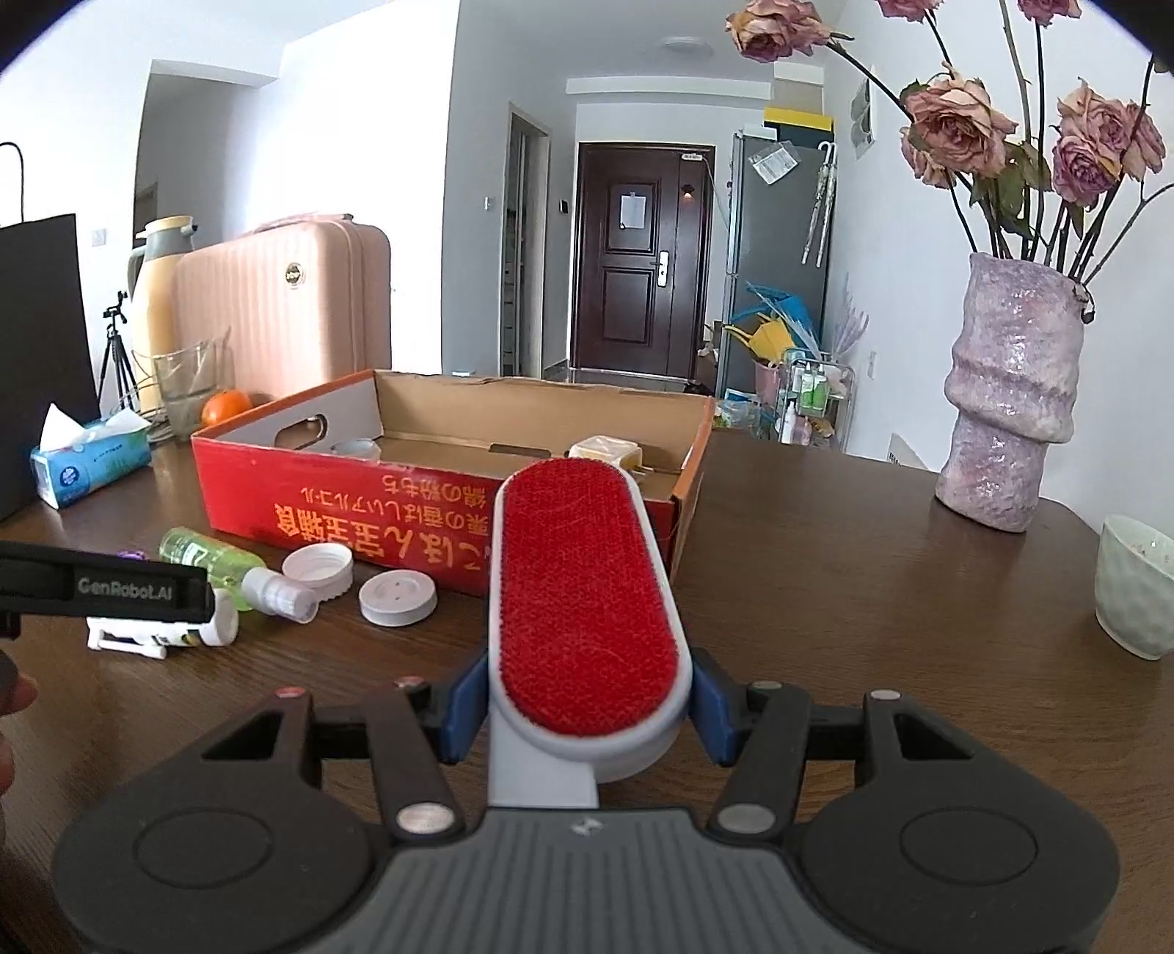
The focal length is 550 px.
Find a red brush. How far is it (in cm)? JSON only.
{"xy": [588, 654], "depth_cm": 12.4}
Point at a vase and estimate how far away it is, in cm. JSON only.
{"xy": [1017, 349], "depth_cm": 33.0}
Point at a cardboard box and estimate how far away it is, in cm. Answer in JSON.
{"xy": [417, 508], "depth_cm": 26.5}
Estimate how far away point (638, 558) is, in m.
0.151
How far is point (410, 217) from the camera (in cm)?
245.8
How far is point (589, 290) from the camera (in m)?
4.507
